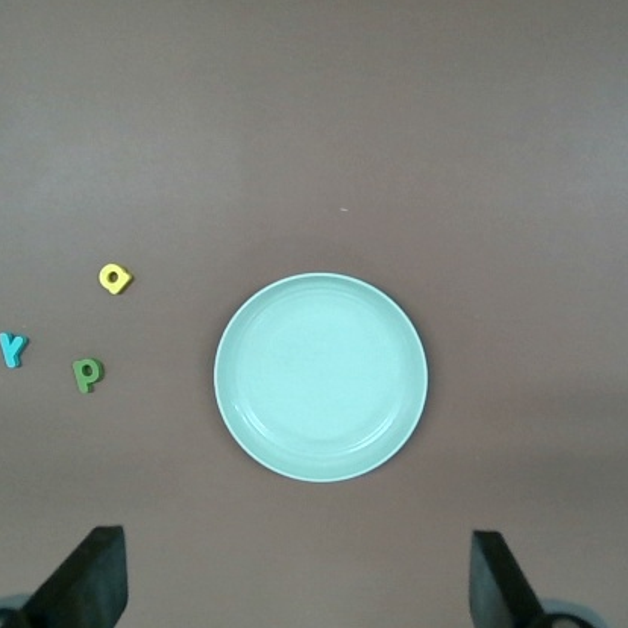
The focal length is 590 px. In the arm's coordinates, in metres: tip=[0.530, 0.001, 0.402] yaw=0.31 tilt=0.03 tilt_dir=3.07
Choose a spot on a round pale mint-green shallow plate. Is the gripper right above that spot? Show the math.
Round pale mint-green shallow plate: at (319, 369)
Going straight down, the gripper lands at: (339, 348)
Offset right in the image ≈ -0.020 m
Offset up in the image ≈ -0.020 m
Image right, in the arm's axes = (cos(yaw), sin(yaw)) = (cos(0.31), sin(0.31)) = (0.952, 0.305)
Image up, in the arm's axes = (-sin(yaw), cos(yaw)) = (-0.305, 0.952)
Move = offset right × image right + offset up × image up = -0.020 × (0.952, 0.305) + (-0.020) × (-0.305, 0.952) = (-0.013, -0.025) m
Goal = tip + move = (0.530, 0.001) + (-0.013, -0.025) = (0.517, -0.024) m
Length of the move = √((-0.013)² + (-0.025)²) = 0.028 m
Lined up (within 0.02 m)? 0.028 ≥ 0.02, so no
